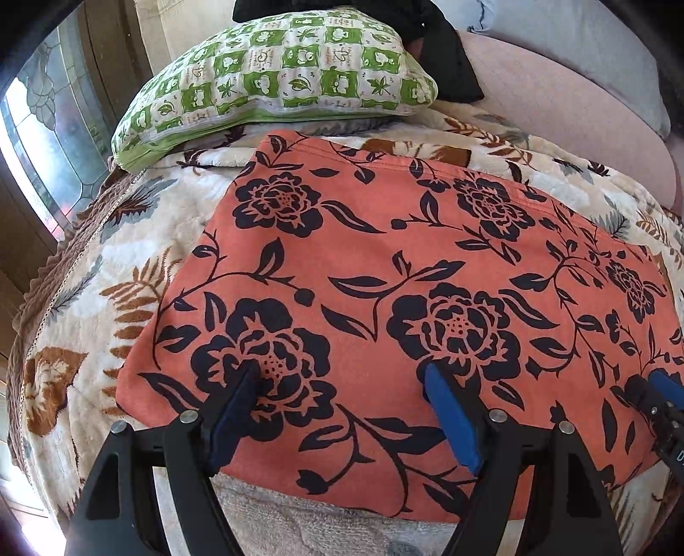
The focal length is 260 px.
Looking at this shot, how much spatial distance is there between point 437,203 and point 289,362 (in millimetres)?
155

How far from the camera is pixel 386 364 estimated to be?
0.394 feet

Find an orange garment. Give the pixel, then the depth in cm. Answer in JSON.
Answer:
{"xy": [384, 265], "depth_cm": 15.3}

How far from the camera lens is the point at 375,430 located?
101 millimetres

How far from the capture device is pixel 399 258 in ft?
0.516

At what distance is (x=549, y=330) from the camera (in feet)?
0.392

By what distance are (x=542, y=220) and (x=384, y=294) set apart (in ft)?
0.577

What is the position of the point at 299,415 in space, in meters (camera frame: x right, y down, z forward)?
(-0.018, 0.053, 0.106)

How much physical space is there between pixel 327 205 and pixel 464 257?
103mm

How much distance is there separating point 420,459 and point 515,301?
107mm

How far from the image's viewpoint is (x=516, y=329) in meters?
0.124

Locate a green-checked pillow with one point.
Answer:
[273, 72]

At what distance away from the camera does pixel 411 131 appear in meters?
0.304

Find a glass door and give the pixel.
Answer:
[43,128]

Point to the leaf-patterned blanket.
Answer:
(107, 299)

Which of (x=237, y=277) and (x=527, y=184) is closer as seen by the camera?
(x=237, y=277)

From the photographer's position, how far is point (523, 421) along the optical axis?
0.090 m

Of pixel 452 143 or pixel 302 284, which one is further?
pixel 452 143

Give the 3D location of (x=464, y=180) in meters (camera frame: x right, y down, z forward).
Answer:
(0.111, -0.103, 0.201)

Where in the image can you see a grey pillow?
(576,56)

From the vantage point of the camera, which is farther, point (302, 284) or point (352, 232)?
point (352, 232)

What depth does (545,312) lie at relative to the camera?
0.416ft
